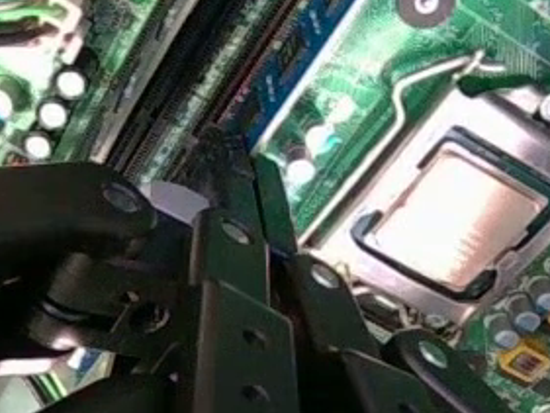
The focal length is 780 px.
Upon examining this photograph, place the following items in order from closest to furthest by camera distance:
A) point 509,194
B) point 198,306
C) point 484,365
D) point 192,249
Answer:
point 198,306
point 192,249
point 509,194
point 484,365

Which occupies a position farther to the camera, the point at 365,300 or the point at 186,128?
the point at 365,300

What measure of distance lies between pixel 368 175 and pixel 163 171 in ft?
0.159

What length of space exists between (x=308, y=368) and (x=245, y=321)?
18 mm

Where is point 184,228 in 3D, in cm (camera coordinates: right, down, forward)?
(-1.6, 0.4, 13.5)

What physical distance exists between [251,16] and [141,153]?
0.041 m

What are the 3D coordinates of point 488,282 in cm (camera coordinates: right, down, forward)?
(5.3, 1.9, 20.3)

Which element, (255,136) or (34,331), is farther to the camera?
(255,136)

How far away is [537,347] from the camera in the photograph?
8.43 inches

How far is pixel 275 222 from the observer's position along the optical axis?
0.485 feet

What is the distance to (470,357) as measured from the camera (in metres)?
0.220

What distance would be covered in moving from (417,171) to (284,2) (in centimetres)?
5.0

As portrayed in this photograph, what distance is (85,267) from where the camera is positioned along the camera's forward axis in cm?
10.9

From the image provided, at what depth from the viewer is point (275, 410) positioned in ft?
0.280

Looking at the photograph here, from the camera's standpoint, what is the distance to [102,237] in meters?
0.112

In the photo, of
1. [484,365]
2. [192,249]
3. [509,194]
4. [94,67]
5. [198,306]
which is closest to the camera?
[198,306]

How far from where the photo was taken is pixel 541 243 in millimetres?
196

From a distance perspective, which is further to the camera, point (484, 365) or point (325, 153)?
point (484, 365)

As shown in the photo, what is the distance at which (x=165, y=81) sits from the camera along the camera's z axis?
17.1cm

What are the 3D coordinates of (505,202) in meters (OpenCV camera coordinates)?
(0.053, -0.001, 0.190)

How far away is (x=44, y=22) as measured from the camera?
0.473 ft

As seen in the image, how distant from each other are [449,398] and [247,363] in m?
0.041

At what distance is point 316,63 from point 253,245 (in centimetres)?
5.9
